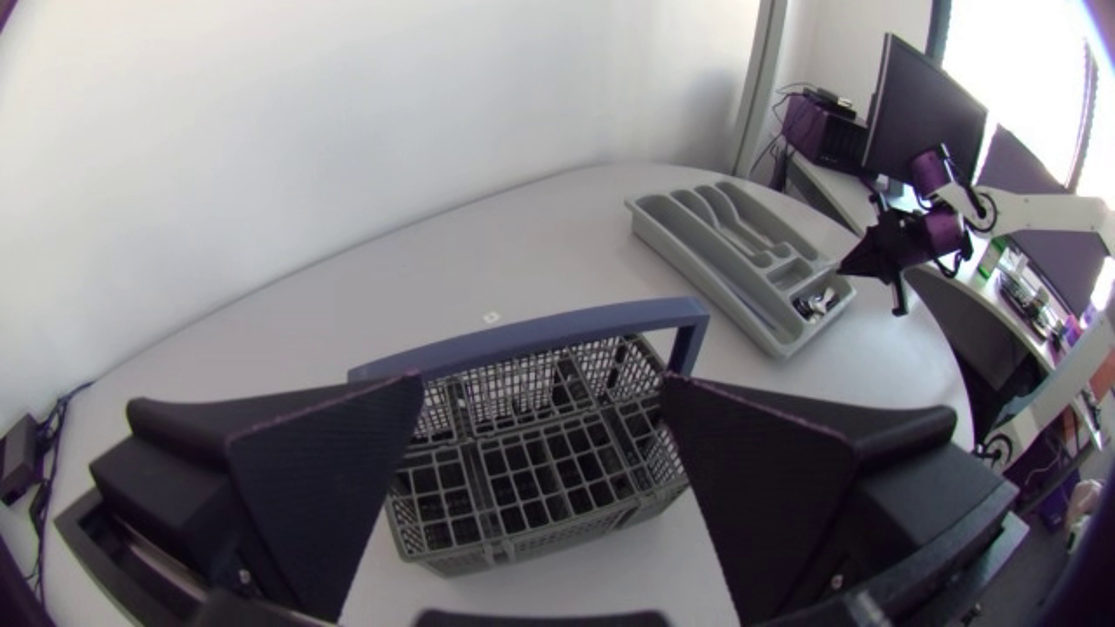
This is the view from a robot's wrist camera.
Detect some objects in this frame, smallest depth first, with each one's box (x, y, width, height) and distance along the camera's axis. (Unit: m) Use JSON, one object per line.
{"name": "gray dishwasher cutlery basket", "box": [348, 298, 359, 278], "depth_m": 0.252}
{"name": "gray plastic cutlery tray", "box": [627, 181, 228, 178], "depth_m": 0.548}

